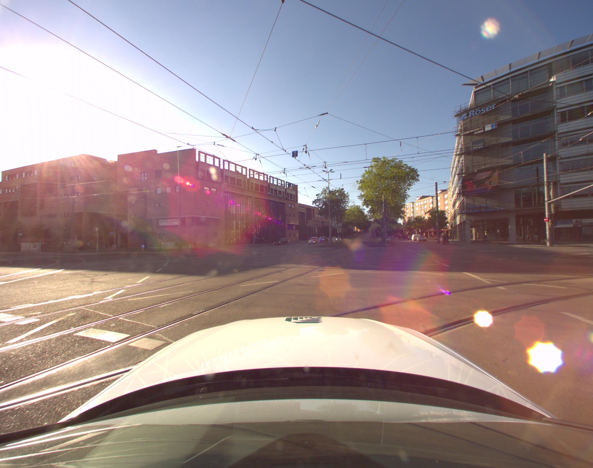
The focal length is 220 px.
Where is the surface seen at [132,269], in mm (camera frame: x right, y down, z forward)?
(-10042, 2173, 13217)

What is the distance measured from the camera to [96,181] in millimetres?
51422

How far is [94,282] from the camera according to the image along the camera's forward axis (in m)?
9.26

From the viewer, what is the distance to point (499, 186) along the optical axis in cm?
3259

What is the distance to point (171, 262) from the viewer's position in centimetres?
1674

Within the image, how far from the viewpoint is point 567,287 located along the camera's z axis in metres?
6.10

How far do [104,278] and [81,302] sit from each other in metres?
5.08

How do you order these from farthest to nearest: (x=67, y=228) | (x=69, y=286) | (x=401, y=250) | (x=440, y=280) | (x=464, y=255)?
(x=67, y=228) > (x=401, y=250) > (x=464, y=255) > (x=69, y=286) > (x=440, y=280)

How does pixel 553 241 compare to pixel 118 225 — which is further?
pixel 118 225

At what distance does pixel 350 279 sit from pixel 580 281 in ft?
22.6

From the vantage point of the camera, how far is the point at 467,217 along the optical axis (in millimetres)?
36456

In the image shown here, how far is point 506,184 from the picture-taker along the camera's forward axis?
32285 millimetres

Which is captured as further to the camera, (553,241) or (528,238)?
(528,238)

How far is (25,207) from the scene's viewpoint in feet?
191

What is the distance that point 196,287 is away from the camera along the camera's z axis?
24.9 feet

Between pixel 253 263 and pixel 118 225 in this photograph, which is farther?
pixel 118 225

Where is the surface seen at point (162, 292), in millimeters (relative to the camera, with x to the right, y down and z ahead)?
(-4402, 1877, 7086)

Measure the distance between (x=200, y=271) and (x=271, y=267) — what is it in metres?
3.64

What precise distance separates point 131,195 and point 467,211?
216 feet

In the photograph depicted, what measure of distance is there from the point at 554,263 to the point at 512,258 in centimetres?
248

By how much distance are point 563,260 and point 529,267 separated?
4.44 metres

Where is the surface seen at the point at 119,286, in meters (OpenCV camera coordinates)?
(-6.70, 1.96, 8.19)

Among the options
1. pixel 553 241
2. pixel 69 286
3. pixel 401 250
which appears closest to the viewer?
pixel 69 286
